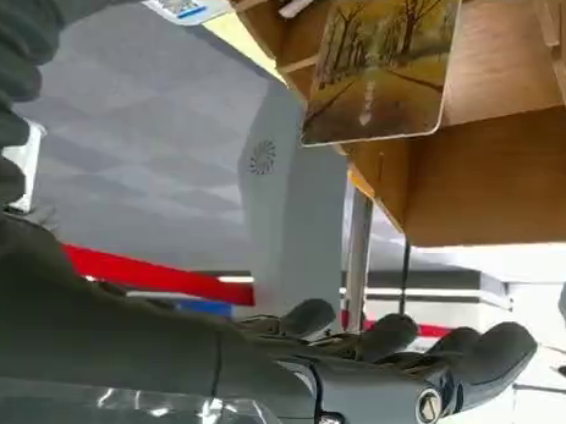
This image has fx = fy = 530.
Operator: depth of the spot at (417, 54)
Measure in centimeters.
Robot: Approximately 15.0 centimetres.
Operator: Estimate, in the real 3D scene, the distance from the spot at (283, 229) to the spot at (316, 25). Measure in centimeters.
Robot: Approximately 101.8 centimetres.
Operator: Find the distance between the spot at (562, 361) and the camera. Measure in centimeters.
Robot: Approximately 322.4 centimetres.
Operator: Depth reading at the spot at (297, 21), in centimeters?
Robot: Approximately 19.8 centimetres.
